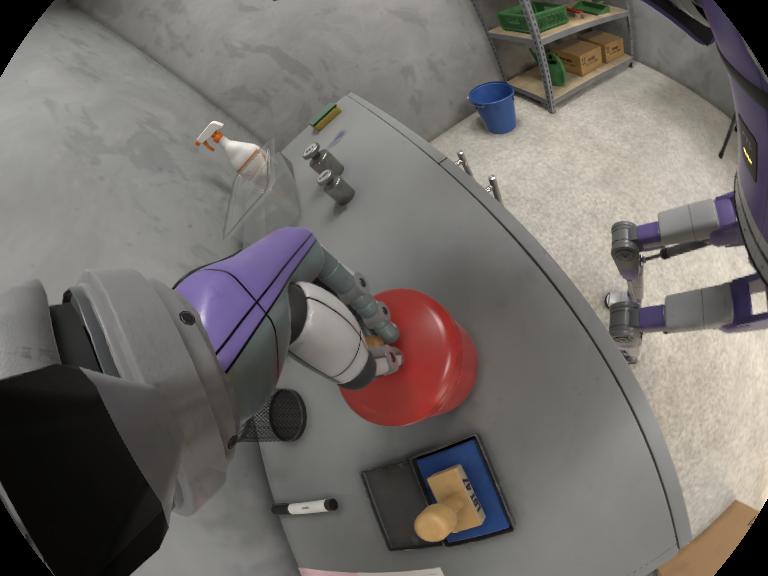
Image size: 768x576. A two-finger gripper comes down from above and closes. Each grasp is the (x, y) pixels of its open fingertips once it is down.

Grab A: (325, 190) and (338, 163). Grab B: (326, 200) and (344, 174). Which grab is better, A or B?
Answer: B

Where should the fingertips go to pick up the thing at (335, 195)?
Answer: [[324, 199], [347, 174]]

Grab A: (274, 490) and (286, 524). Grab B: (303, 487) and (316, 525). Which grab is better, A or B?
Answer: B

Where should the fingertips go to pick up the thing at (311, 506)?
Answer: [[299, 495], [307, 518]]

